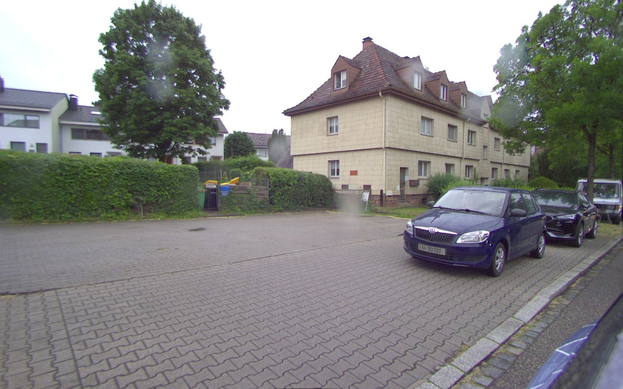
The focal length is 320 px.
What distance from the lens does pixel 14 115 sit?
32338 mm

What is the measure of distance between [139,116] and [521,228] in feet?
88.3

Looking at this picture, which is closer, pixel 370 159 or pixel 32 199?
pixel 32 199

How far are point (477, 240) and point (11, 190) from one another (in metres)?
12.0

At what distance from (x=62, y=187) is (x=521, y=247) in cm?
1237

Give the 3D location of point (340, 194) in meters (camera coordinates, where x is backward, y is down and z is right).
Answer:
(-18.02, 0.23, 1.88)

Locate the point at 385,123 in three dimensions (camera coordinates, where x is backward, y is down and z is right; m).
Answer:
(-17.31, -3.48, 4.20)

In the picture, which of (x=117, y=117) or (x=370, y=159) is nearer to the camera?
(x=370, y=159)

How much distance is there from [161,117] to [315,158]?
1340 centimetres

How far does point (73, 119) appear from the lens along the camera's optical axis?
120 ft

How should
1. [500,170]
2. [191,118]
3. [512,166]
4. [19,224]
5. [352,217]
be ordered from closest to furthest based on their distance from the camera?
1. [19,224]
2. [352,217]
3. [191,118]
4. [500,170]
5. [512,166]

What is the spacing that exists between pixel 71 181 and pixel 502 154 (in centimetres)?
3213

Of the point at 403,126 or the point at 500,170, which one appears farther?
the point at 500,170

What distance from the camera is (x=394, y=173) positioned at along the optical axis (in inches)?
705

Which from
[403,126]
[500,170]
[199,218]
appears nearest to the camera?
[199,218]

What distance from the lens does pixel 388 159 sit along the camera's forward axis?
688 inches

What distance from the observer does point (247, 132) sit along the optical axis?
5336 cm

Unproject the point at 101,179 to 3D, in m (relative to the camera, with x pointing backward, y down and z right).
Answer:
(-10.76, -0.37, -6.88)

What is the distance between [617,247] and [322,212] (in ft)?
35.7

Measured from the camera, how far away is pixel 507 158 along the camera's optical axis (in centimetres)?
3042

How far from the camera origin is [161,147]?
29640 mm

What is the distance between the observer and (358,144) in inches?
737

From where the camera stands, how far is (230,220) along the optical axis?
38.2 feet
